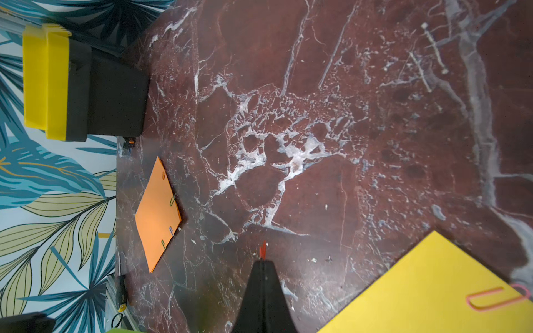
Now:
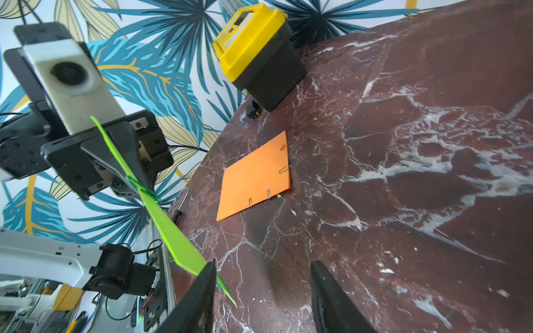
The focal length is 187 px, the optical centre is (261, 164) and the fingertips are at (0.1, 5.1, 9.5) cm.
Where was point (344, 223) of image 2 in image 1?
[225, 239]
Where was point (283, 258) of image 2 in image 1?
[202, 288]
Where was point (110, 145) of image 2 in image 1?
out of view
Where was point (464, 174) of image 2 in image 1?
[274, 161]
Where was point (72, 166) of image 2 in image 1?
out of view
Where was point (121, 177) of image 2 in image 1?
out of view
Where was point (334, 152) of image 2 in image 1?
[197, 167]
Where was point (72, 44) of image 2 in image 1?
out of view
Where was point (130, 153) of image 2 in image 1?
out of view
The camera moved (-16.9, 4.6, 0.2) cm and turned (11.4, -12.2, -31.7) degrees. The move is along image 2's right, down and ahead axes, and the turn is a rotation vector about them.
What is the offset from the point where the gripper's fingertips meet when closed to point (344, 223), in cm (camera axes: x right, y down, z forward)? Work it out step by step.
Same point in image 1: (225, 239)
Lens distortion: small
With the camera's turn undone = (225, 239) rotated by (-11.4, 12.2, 31.7) degrees = (216, 258)
Shift in x = 216 - 344 = -128 px
Pixels from centre = 216 - 261 = -45 px
Depth = (focal length * move right - pixels from centre * move ahead) / shift = (187 * (-16.9) - (-45) * 0.2) / (-128) = (-3160.3 - (-9)) / (-128) = -3151.3 / (-128) = 24.6 cm
Right of the camera ≈ 10.9 cm
Down from the camera ≈ 7.3 cm
Offset = (right, down, depth) - fingertips = (10.9, 7.3, 24.6) - (0.1, 5.1, 9.5) = (10.8, 2.2, 15.1) cm
If I closed now, would that point be between the fingertips? no
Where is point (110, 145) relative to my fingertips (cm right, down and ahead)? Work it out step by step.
Same point in image 1: out of view, so can't triangulate
Depth ≈ 17.0 cm
Right of the camera = (x - centre x) * depth / focal length = (110 - 261) * 17.0 / 187 = -13.7 cm
Down from the camera = (y - centre y) * depth / focal length = (145 - 164) * 17.0 / 187 = -1.7 cm
Offset = (right, down, depth) - fingertips = (-13.7, -1.7, 17.0) - (0.1, 5.1, 9.5) = (-13.8, -6.8, 7.5) cm
If I closed now, would that point be between the fingertips? no
